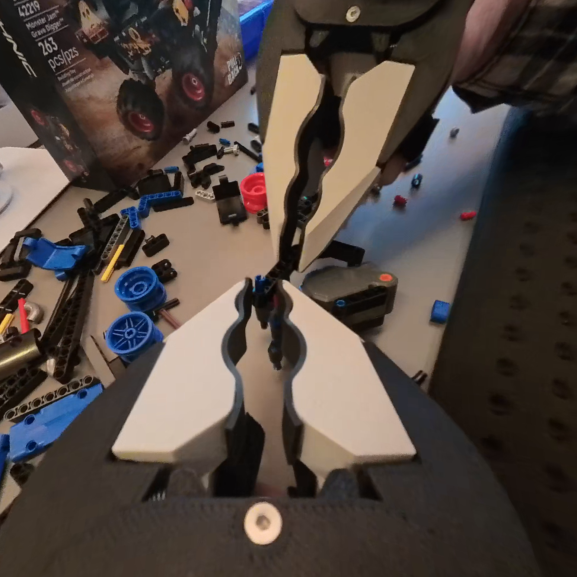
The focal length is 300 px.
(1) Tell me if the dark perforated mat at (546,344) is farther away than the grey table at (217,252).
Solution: no
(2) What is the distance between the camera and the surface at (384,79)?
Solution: That's 14.5 cm.
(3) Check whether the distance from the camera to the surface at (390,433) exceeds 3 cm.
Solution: yes
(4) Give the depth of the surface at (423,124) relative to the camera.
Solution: Around 15.6 cm.
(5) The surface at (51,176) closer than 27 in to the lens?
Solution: yes
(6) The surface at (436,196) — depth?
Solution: The camera is 27.0 cm from the surface at (436,196).
